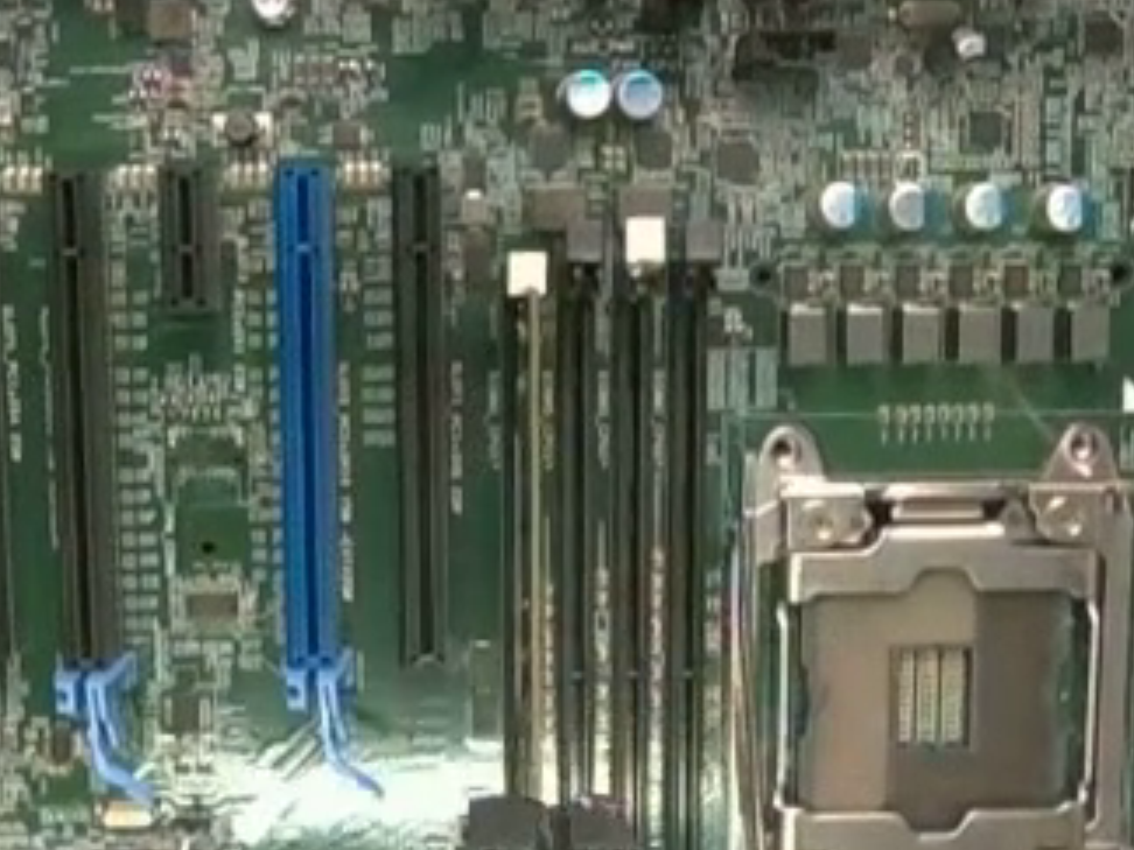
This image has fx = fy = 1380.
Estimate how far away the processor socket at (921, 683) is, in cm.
26.4
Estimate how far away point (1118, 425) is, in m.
0.26
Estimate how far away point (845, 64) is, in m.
0.25
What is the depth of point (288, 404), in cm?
24.6
